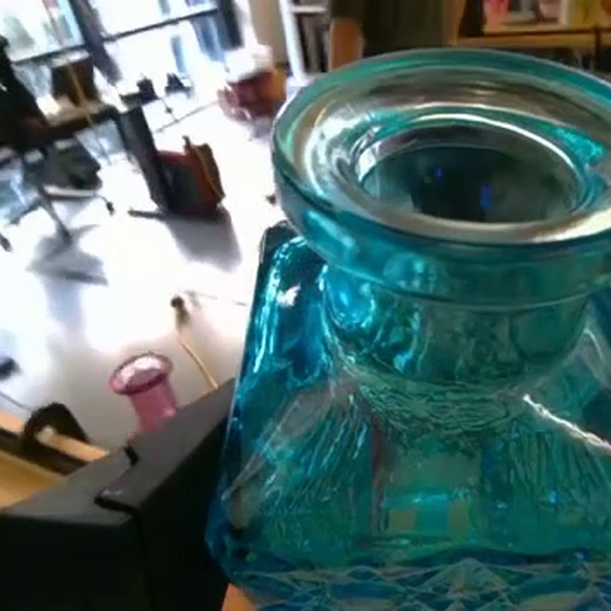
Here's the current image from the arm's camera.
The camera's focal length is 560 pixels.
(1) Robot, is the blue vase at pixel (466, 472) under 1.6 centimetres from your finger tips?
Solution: no
